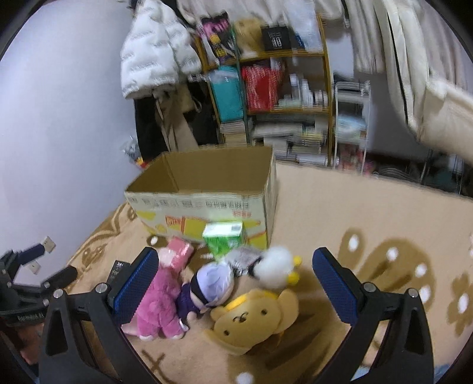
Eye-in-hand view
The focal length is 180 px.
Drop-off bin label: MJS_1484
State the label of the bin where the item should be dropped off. The item should go in the bin labelled MJS_1484.
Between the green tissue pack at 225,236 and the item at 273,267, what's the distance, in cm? 7.3
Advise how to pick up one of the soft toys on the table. Close the gripper gently around the middle of its body and lift it slowly so it doesn't slip.
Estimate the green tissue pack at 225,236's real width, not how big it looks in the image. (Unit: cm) 4.1
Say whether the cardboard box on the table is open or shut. The box is open at the top.
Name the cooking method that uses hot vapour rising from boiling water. Steaming
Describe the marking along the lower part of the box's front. A yellowish-green printed band
